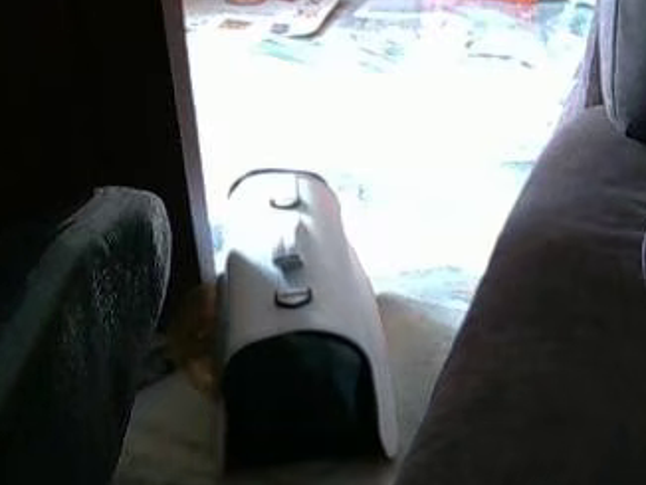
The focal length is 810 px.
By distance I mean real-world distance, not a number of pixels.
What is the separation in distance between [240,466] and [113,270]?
1.021 meters

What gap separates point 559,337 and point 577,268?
6.7 centimetres

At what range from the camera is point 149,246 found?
100mm

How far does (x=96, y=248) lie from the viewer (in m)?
0.081

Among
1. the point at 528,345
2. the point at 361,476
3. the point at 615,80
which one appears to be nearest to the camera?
the point at 528,345

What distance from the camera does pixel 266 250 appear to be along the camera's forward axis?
40.92 inches

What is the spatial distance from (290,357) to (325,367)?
0.156 feet

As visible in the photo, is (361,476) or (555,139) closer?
(555,139)

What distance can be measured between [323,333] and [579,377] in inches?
21.50

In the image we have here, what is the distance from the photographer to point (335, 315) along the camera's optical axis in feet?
3.154

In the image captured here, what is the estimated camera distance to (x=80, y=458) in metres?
0.077

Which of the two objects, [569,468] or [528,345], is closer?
[569,468]

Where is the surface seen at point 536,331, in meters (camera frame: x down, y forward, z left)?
(0.049, 0.447, -0.120)

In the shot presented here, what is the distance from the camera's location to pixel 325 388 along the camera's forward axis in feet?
3.269

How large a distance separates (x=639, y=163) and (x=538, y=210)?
9.4cm

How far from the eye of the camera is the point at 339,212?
1.165 meters

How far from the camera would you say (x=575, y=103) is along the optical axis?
0.742 metres

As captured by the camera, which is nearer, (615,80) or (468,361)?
(468,361)

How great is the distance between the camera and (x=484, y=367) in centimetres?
43.6

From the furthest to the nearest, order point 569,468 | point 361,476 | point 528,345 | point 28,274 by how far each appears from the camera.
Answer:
point 361,476, point 528,345, point 569,468, point 28,274

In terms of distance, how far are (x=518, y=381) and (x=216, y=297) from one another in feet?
2.288

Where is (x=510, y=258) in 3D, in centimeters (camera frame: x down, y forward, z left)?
(1.0, 52.8, -12.5)

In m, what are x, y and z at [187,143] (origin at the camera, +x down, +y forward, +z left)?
(-0.128, 1.027, 0.172)
